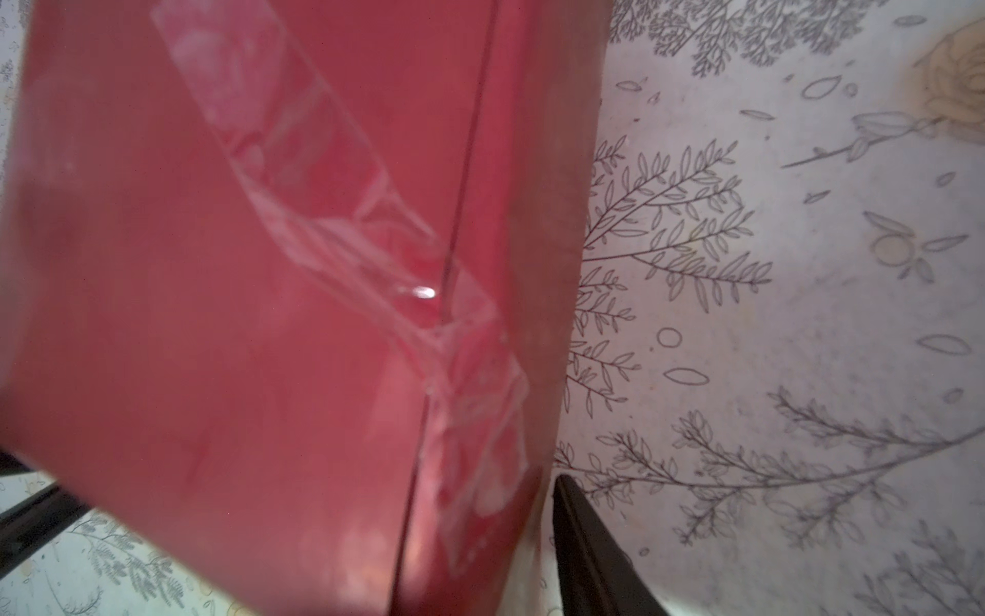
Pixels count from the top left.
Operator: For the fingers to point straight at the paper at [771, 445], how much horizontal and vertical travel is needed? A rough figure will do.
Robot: right: 78 millimetres and up: 12 millimetres
